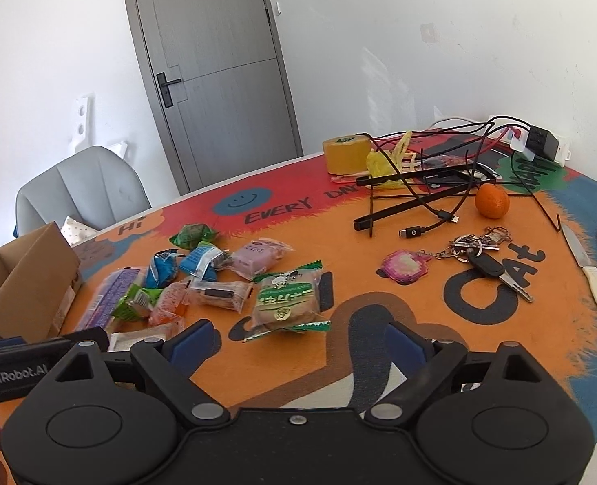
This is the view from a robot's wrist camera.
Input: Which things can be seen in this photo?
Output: The photo shows a painted table with wrapped snacks, a cardboard box, a roll of yellow tape, black cables, an orange fruit, keys and a knife, with a grey chair and a door behind it.
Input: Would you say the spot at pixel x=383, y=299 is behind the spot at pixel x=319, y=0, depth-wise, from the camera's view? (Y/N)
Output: N.
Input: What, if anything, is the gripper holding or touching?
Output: The gripper does not appear to be holding anything.
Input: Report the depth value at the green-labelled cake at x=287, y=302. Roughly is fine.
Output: The picture puts the green-labelled cake at x=287, y=302 at a depth of 9 inches.
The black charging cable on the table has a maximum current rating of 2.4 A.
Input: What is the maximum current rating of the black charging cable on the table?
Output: 2.4 A
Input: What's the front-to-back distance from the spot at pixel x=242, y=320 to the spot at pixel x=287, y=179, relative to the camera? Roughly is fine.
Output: The front-to-back separation from the spot at pixel x=242, y=320 back to the spot at pixel x=287, y=179 is 10 inches.
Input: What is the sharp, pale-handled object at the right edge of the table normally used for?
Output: Cutting food
